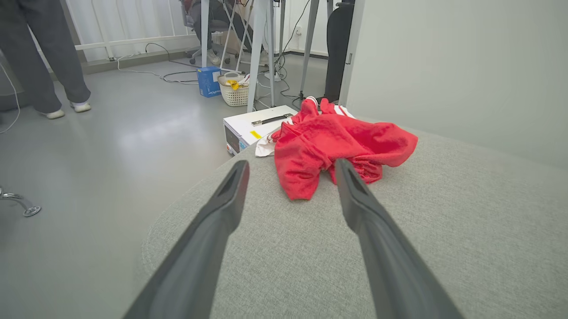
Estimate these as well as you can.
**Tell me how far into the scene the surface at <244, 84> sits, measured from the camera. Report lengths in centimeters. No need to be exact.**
131 cm

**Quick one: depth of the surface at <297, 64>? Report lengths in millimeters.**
2346 mm

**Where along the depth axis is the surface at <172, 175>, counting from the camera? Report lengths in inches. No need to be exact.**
32 in

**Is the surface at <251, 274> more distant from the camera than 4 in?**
Yes

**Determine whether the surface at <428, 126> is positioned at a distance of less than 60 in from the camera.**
Yes

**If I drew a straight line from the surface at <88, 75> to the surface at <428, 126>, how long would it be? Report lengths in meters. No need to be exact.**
2.51 m

